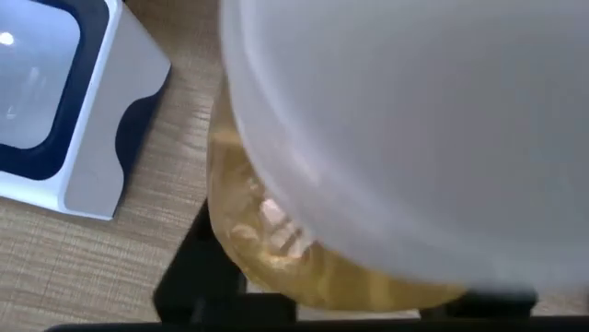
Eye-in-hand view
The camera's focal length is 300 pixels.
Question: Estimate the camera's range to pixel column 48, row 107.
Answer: 5.4 inches

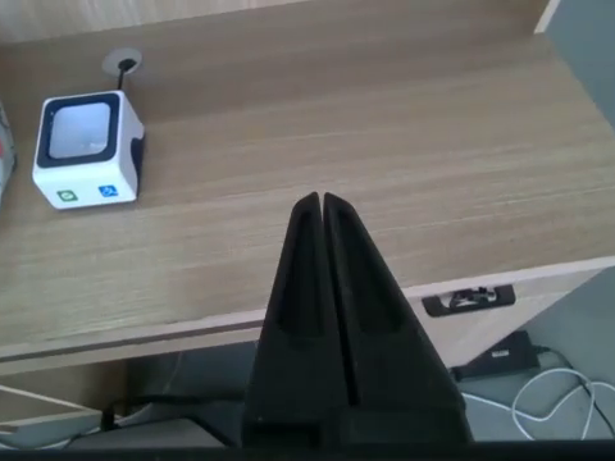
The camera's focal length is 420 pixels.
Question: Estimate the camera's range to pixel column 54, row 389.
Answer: 29.6 inches

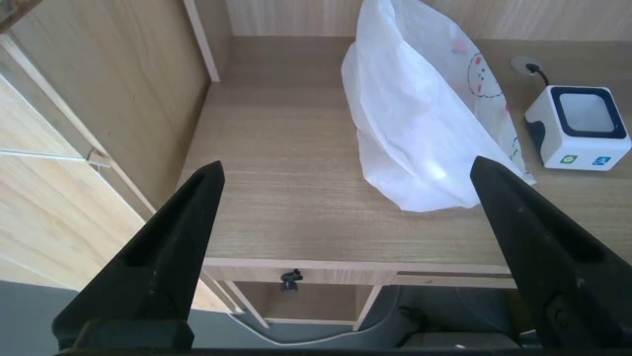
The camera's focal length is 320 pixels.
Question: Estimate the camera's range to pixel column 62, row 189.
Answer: 16.4 inches

